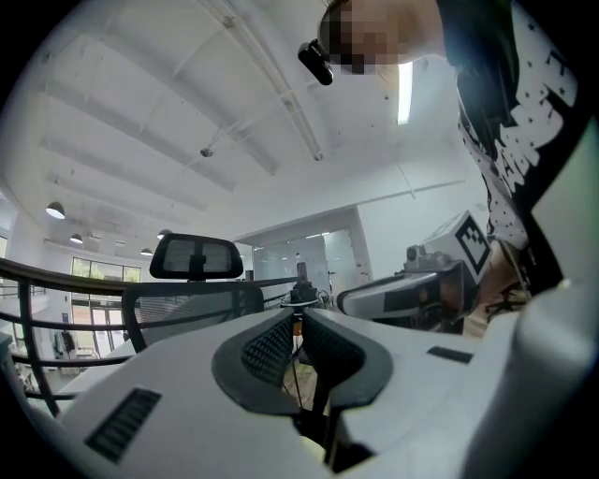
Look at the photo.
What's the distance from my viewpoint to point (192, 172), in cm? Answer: 285.6 cm
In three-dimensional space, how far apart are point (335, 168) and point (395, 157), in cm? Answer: 121.9 cm
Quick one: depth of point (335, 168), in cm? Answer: 266.4 cm
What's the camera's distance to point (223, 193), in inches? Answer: 154.8 in
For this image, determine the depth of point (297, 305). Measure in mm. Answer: 842 mm
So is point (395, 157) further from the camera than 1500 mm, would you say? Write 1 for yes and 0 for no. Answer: 1
